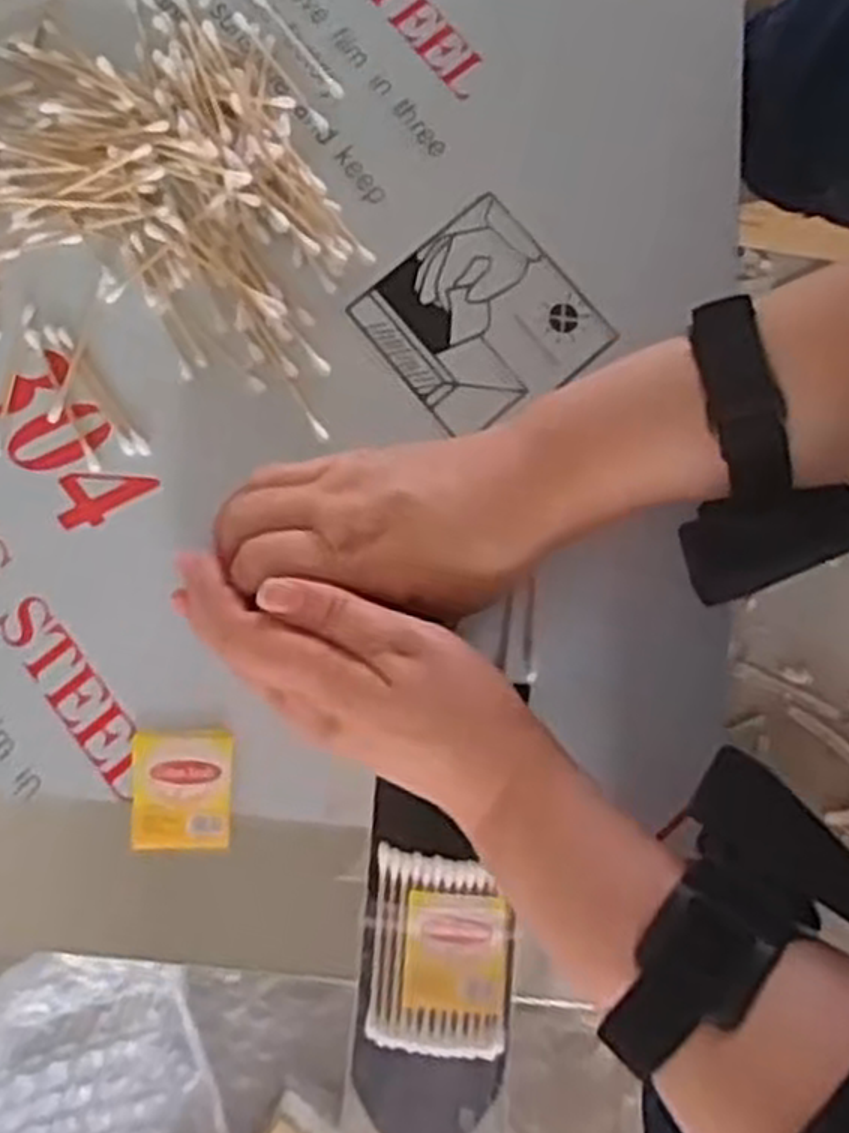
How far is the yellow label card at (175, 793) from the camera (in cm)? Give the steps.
Edges: (181, 731), (181, 854)
Actual size ≈ 5.1 cm
Apparent size = 854 - 731 = 123 px
Focal length ≈ 1110 px
Distance from the camera = focal length * actual size / apparent size = 1110 * 5.1 / 123 = 46.0 cm
